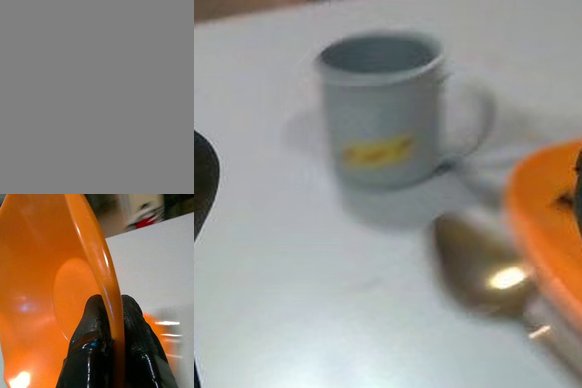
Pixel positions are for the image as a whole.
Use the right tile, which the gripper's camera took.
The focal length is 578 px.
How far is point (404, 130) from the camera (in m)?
0.348
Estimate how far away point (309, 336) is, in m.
0.270
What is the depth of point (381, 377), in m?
0.246
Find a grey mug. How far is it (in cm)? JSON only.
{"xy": [383, 109], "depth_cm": 33.7}
